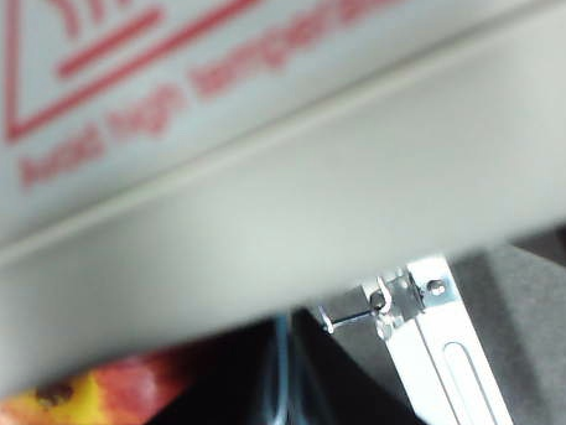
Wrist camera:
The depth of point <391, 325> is 0.211 m.
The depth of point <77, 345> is 0.060 m.
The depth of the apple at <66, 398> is 0.130 m.
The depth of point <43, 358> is 0.061 m.
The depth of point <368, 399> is 0.089 m.
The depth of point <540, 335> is 0.236 m.
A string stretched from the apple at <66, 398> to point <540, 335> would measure 0.192 m.
